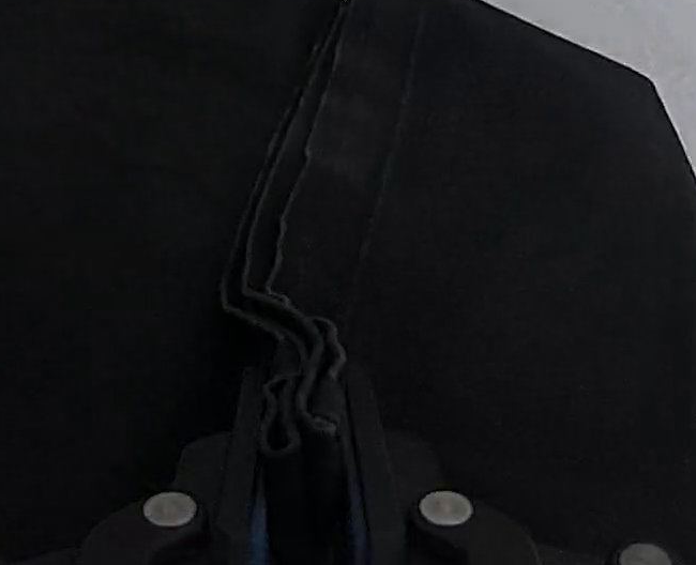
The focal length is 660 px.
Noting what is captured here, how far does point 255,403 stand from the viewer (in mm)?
115

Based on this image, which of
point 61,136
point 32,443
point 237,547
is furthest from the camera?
point 61,136

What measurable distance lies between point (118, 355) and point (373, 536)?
6.9 centimetres

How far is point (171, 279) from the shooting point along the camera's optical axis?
140mm

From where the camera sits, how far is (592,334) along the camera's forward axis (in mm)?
167

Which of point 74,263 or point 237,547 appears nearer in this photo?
point 237,547

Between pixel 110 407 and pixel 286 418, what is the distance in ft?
0.122

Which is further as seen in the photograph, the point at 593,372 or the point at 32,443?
the point at 593,372

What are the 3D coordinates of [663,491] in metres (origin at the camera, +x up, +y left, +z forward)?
(-0.053, -0.078, 0.145)

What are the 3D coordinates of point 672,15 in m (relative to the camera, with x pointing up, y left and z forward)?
(0.167, -0.217, 0.372)

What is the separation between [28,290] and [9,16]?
9.7cm

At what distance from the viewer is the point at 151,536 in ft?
0.260

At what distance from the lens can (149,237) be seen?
0.144 metres

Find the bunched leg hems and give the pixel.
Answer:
(298, 383)

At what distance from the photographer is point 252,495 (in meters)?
0.093

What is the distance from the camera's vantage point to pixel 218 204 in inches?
6.09

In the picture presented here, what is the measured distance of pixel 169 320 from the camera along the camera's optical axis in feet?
0.444
